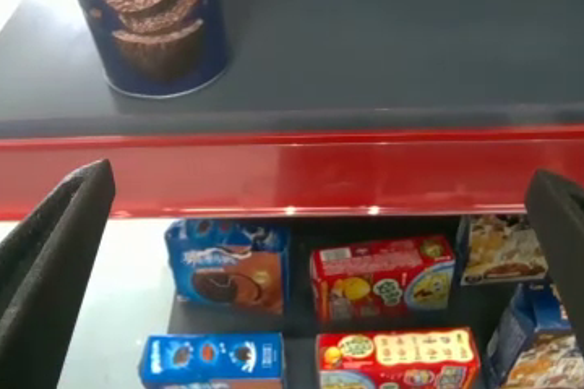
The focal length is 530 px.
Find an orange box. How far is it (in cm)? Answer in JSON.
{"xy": [386, 368], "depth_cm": 46.8}
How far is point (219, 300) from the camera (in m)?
0.585
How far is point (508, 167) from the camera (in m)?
0.242
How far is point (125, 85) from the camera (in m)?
0.248
